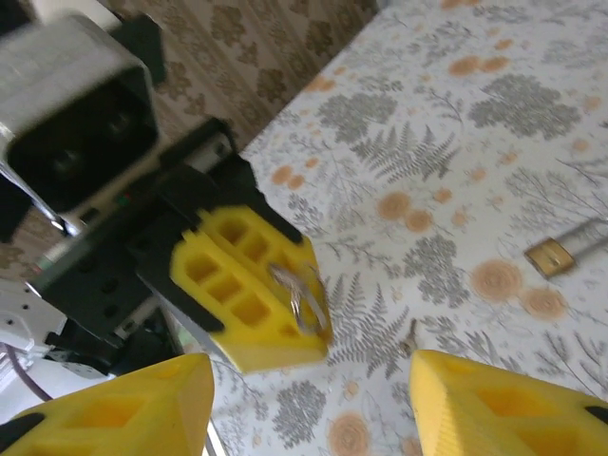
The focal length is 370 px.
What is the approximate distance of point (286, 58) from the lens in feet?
2.450

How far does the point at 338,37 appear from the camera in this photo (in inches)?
30.91

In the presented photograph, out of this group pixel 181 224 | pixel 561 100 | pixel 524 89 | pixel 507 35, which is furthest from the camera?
pixel 507 35

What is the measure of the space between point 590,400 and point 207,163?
0.154 meters

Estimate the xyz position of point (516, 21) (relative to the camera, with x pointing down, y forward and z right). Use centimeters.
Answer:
(-28.5, 50.7, 29.0)

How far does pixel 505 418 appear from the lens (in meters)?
0.060

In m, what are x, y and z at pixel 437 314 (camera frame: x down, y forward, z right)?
(0.082, 0.347, 0.123)

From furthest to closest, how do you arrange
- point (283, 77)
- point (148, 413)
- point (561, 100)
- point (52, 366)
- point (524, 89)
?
point (283, 77)
point (52, 366)
point (524, 89)
point (561, 100)
point (148, 413)

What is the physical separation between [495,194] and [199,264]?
1.138ft

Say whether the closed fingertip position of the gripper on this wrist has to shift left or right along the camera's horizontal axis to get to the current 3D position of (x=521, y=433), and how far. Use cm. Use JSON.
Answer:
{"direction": "right", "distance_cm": 3.3}

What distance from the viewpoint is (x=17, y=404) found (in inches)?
24.63

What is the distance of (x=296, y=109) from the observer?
680 mm

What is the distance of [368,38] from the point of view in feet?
2.259

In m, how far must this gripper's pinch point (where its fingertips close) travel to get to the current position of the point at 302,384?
0.313

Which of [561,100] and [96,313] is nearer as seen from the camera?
[96,313]

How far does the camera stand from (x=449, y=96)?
496 mm

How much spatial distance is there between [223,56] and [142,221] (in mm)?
636

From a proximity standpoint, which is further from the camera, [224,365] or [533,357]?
[224,365]

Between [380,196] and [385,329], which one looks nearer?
[385,329]

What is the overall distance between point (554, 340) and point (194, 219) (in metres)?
0.295

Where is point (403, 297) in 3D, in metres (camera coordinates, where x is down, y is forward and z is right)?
(0.071, 0.374, 0.097)

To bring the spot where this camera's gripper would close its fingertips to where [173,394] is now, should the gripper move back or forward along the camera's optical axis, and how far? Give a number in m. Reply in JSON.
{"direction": "back", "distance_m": 0.024}

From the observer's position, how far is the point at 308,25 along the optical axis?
0.739 m

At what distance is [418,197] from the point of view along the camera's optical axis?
1.419 ft

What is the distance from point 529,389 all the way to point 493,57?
53.8 cm

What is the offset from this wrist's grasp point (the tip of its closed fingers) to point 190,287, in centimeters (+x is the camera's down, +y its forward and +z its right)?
(-1.5, 3.2, -4.0)
